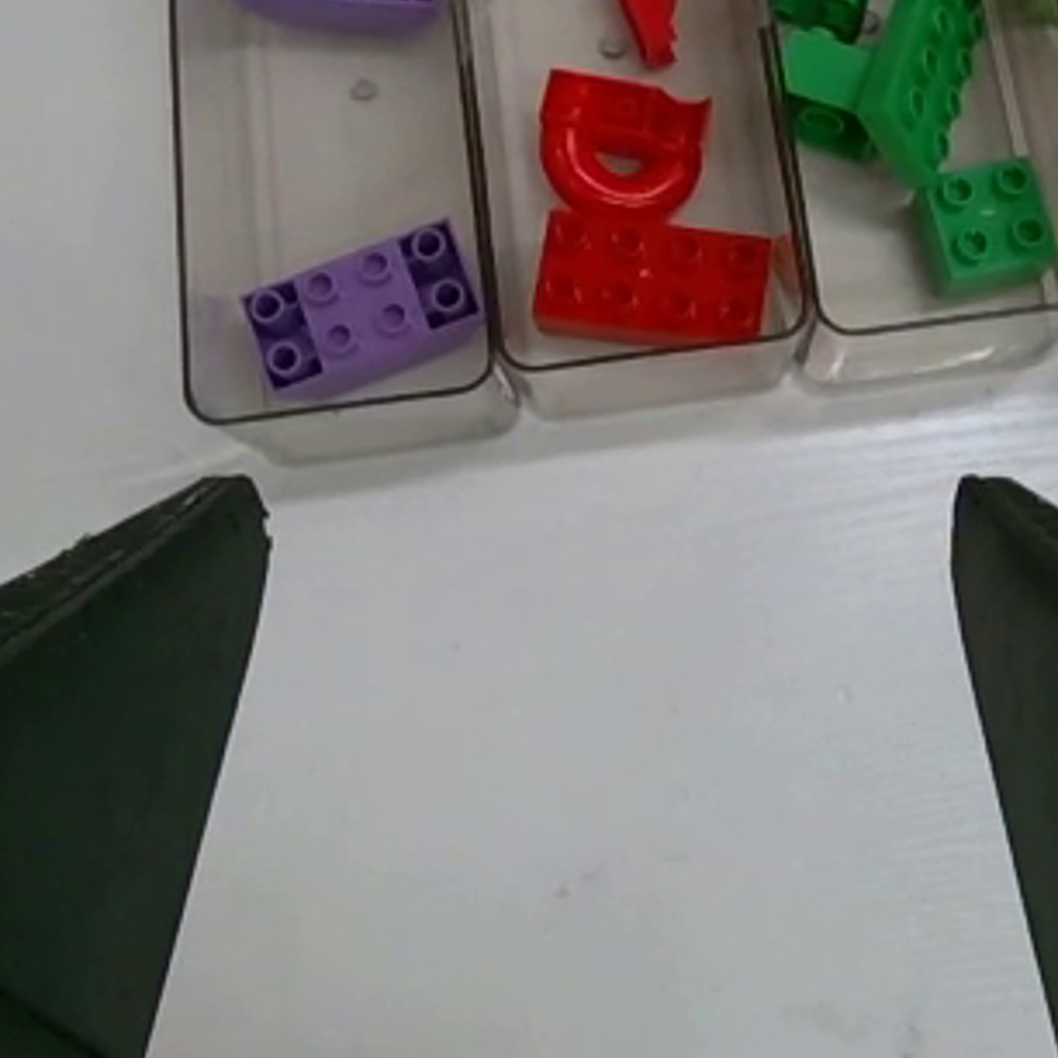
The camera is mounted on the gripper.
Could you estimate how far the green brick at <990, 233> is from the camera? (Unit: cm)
37.7 cm
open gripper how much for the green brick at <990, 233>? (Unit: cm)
3.4 cm
